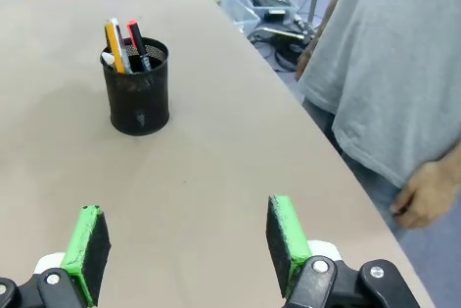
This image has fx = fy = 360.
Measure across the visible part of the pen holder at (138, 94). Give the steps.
Actual size ≈ 10.9 cm
Edges: (134, 47), (135, 135)
Apparent size = √((135 − 134)² + (135 − 47)²) = 88 px
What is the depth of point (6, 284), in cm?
8.9
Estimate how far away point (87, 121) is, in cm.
47.0
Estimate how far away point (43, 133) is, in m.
0.452
